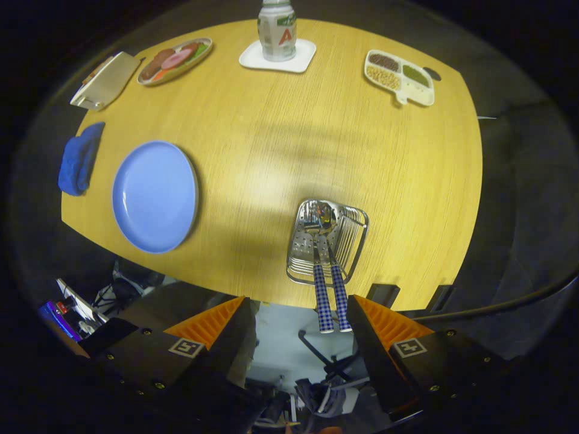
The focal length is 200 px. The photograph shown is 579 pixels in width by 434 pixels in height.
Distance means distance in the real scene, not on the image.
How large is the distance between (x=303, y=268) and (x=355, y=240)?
99 millimetres

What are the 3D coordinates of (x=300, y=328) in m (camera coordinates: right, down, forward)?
(0.059, 0.815, 1.079)

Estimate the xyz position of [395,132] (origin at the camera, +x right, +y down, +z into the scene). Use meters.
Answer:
(0.173, -0.165, 0.267)

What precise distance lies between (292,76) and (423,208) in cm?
35.2

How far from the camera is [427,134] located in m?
0.26

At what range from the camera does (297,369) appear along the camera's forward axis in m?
1.16

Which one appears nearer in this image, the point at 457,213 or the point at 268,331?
the point at 457,213

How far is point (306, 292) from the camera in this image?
12.74 inches

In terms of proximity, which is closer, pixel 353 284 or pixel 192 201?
pixel 192 201

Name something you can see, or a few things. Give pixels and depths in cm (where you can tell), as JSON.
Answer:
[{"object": "wooden table", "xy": [286, 139], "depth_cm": 28.3}, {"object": "tan box", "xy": [106, 81]}, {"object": "bottle", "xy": [277, 24]}, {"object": "blue plate", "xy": [155, 196], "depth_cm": 29.4}, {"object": "wire cutlery holder", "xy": [329, 241]}, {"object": "blue cloth", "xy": [79, 157]}]

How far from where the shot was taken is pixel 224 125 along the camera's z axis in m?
0.28

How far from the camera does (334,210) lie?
29.0 cm

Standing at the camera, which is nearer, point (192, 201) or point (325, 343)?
point (192, 201)

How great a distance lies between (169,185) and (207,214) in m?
0.09

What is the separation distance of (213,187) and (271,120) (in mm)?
153

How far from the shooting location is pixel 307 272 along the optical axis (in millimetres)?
310

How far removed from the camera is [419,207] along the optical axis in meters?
0.29

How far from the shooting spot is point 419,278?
0.31m
